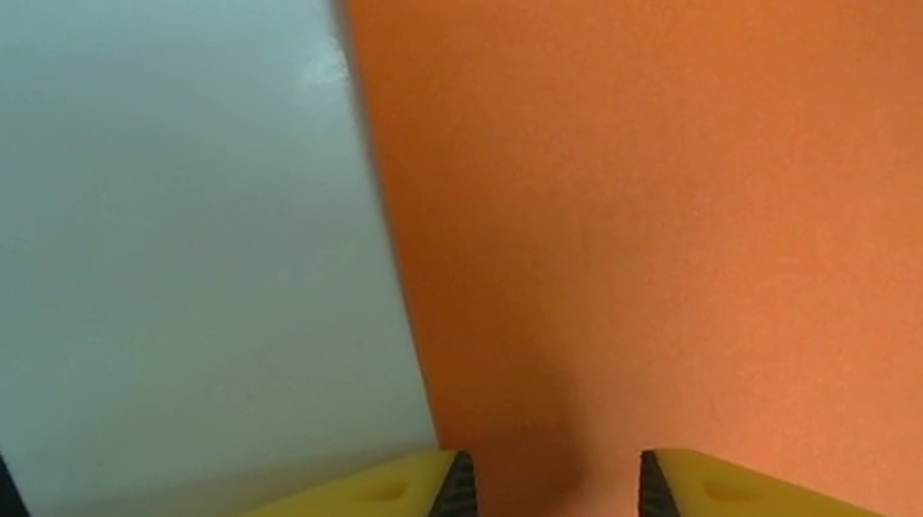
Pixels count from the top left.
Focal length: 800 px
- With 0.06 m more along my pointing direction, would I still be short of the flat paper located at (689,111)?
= No
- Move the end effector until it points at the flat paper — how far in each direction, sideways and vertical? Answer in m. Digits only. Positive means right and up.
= +0.017, +0.037
